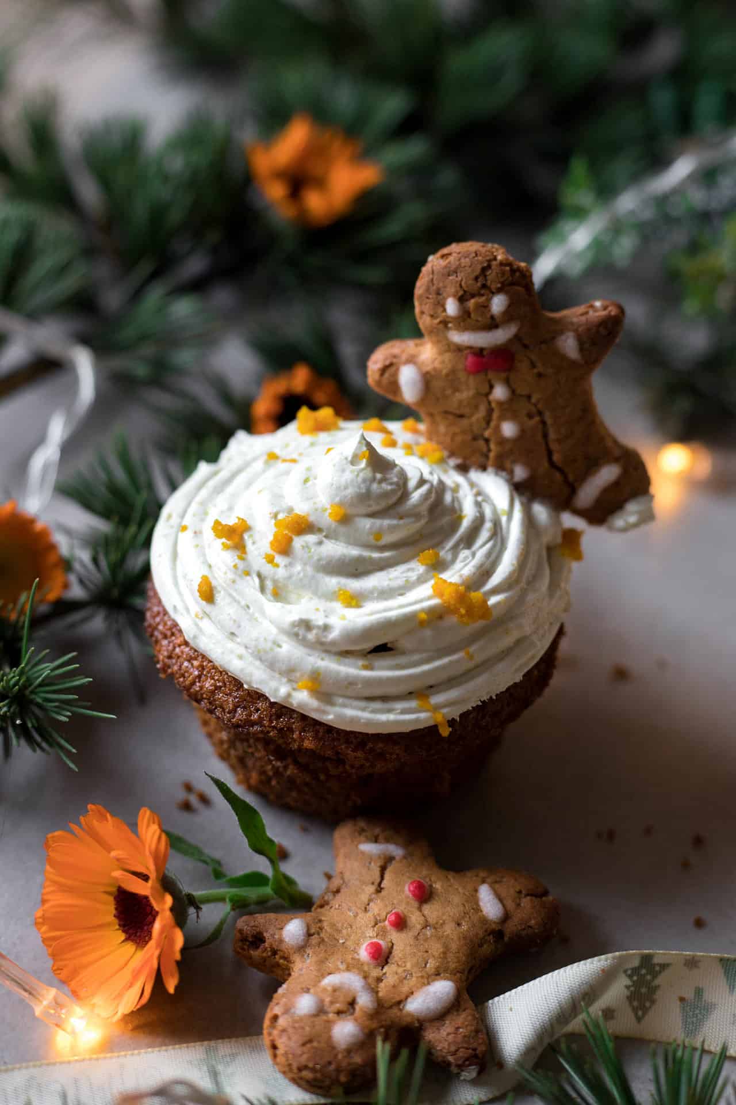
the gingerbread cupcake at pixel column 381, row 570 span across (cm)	7.1
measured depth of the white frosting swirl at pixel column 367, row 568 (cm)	25.9
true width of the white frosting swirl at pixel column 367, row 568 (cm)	7.1
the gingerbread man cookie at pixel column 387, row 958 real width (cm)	5.2
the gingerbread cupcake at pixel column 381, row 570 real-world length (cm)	10.2
